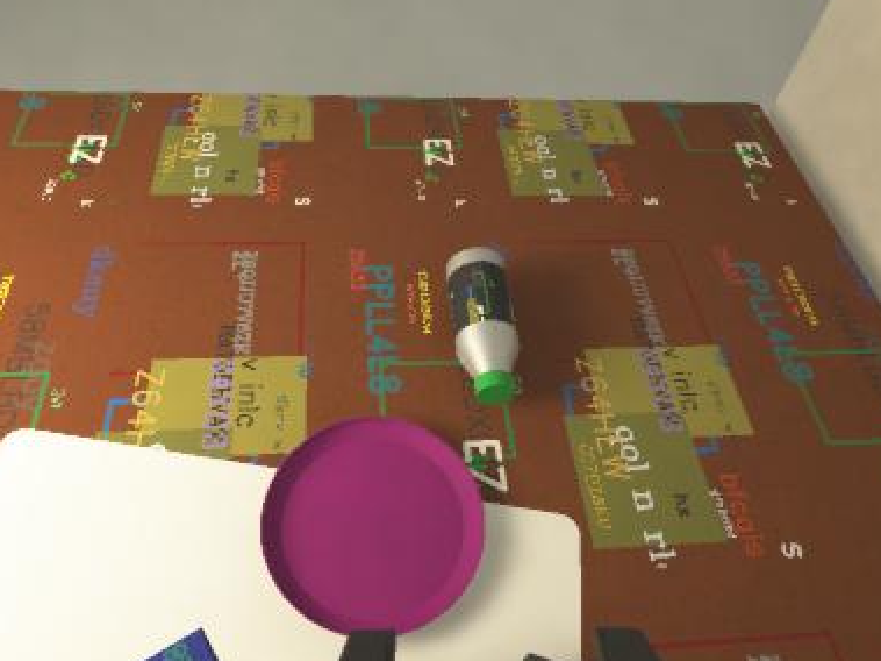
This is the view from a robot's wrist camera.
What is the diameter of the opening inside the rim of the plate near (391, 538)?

~15.3 centimeters.

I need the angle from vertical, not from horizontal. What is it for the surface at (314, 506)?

~90°.

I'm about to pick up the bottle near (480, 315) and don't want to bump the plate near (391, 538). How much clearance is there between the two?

~4.2 centimeters.

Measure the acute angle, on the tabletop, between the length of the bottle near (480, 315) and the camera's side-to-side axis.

~85°.

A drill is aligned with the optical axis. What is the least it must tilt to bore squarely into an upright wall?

~54°.

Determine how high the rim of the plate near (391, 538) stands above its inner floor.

~1.0 centimeters.

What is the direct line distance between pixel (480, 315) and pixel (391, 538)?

~18.1 centimeters.

